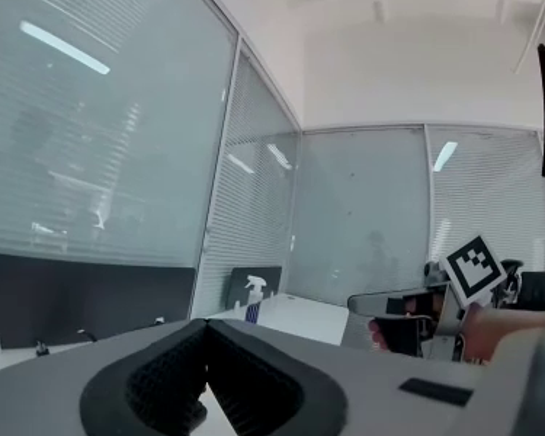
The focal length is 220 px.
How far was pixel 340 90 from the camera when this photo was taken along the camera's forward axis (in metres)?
2.173

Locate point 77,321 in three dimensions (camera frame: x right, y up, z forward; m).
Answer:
(-0.506, -0.300, 0.409)

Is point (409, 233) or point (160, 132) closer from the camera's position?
point (160, 132)

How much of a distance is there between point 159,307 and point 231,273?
489mm

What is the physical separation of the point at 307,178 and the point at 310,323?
132.3 cm

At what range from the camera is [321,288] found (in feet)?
6.258

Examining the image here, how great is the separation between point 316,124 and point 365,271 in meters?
1.455

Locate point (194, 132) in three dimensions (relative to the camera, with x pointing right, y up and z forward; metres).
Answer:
(-0.314, 0.362, 0.837)

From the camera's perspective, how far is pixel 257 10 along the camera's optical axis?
1.354 metres

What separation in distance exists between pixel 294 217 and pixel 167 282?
1511 mm

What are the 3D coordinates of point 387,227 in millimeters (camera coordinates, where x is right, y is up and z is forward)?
(954, -79, 1832)

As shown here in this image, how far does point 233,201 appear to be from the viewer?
1.150 metres

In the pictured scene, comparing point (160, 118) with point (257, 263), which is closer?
point (160, 118)

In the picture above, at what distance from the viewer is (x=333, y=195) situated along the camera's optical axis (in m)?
2.023

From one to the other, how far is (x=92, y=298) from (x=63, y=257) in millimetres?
143

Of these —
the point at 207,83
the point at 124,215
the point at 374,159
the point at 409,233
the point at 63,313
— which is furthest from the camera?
the point at 374,159

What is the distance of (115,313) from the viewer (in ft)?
1.708

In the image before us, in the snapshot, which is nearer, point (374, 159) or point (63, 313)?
point (63, 313)

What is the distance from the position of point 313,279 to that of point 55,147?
1.956m

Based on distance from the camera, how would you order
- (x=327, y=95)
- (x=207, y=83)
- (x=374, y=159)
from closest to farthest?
(x=207, y=83)
(x=374, y=159)
(x=327, y=95)

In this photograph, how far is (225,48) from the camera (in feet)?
3.297

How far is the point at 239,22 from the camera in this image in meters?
1.088

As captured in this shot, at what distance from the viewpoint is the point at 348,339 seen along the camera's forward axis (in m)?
1.768
